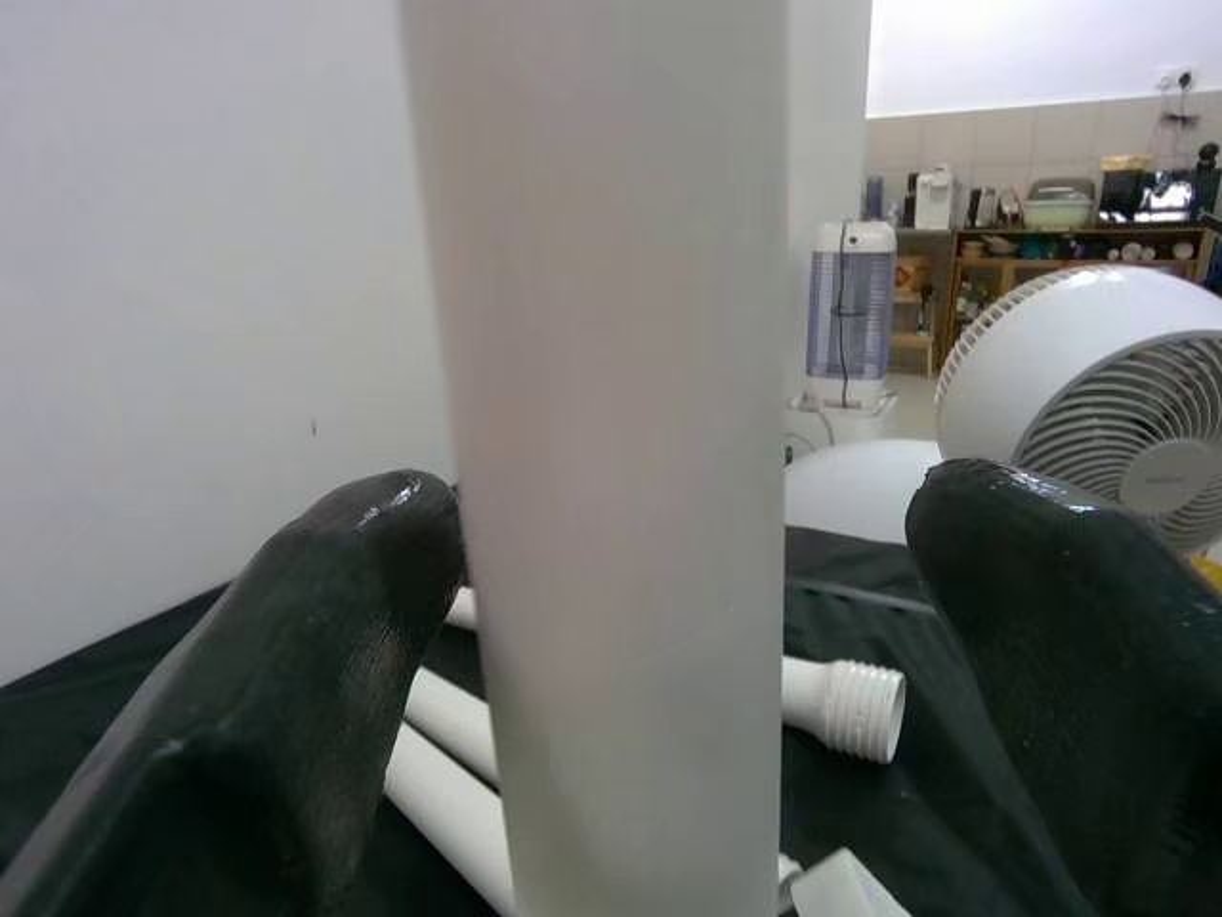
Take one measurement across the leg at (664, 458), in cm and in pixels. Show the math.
Actual size ≈ 3.5 cm
Edges: (457, 458), (781, 458)
Size in pixels = 781 − 457 = 324 px
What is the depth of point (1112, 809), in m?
0.06
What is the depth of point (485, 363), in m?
0.07
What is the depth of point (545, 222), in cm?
6.8
